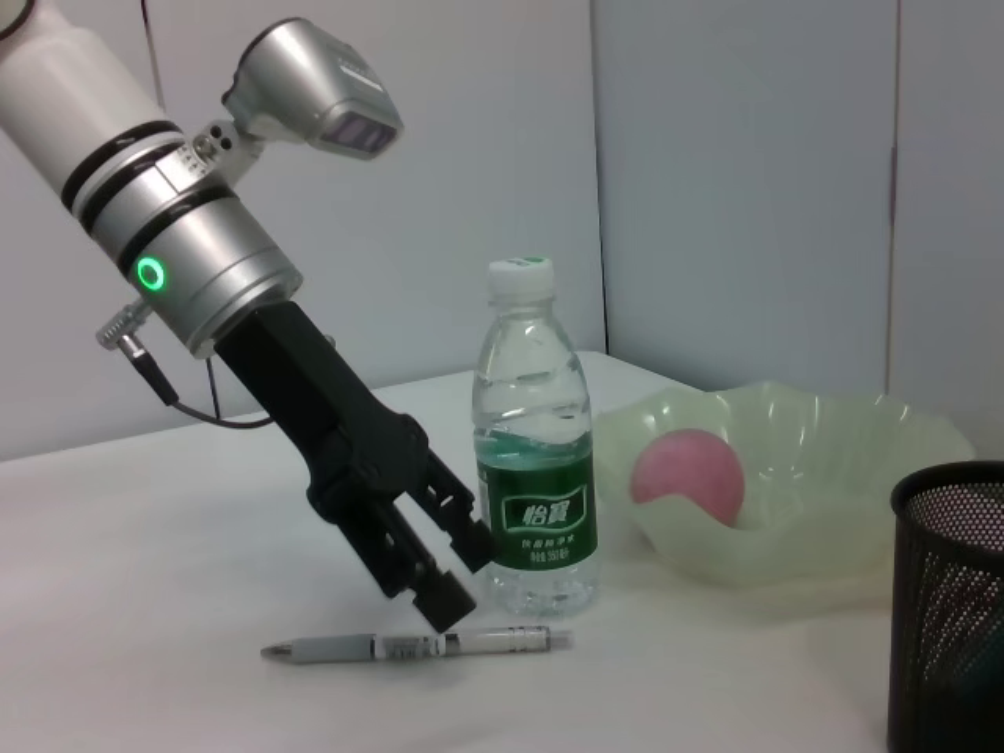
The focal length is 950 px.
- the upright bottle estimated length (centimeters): 18.1
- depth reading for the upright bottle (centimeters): 45.8
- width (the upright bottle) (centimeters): 5.8
